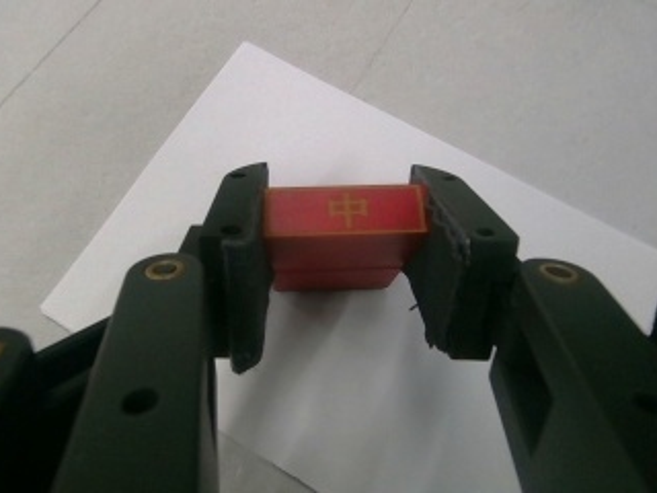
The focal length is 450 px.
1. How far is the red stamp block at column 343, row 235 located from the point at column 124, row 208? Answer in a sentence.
The vector from the red stamp block at column 343, row 235 to the point at column 124, row 208 has a length of 70 mm.
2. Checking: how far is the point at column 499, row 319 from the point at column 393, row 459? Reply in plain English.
Straight-line distance, the point at column 499, row 319 to the point at column 393, row 459: 52 mm.
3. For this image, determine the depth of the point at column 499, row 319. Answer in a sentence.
The estimated depth of the point at column 499, row 319 from the camera is 86 mm.
